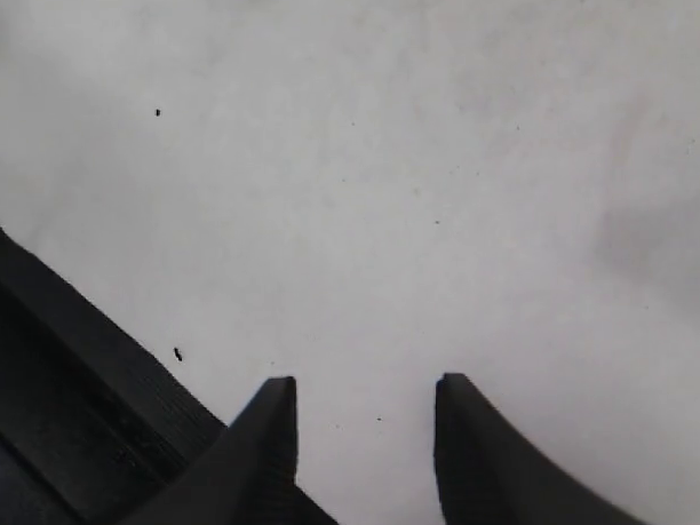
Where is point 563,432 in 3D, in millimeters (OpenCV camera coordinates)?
(99, 79, 265)

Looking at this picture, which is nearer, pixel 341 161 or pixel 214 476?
pixel 214 476

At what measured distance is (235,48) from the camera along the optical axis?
0.935 ft

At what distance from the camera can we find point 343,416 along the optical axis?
298 millimetres

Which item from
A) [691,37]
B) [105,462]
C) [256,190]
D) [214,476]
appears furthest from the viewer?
[105,462]

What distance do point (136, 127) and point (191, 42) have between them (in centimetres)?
5.5

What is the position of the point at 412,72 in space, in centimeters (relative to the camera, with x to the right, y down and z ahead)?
(2.9, -8.8, 26.1)

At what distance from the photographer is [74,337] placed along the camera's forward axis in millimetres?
340

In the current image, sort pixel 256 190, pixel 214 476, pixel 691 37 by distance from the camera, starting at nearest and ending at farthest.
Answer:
1. pixel 214 476
2. pixel 691 37
3. pixel 256 190

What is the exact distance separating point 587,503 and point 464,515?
30 millimetres

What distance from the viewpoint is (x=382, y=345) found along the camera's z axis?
0.29m

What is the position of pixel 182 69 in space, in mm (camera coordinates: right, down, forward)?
(-87, -101, 295)

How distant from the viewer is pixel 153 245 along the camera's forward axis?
316 mm

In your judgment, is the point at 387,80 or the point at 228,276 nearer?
the point at 387,80

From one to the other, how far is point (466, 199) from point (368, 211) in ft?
0.16

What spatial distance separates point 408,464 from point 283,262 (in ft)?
0.40

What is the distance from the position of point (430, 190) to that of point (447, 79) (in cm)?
5.1

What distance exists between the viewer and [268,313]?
0.30 m

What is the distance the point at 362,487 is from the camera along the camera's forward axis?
0.985 feet

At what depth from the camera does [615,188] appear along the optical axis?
0.797 ft

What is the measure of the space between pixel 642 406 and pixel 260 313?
18.8 centimetres

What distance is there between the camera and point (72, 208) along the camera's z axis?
32.8 cm

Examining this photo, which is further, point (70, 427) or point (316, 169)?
point (70, 427)
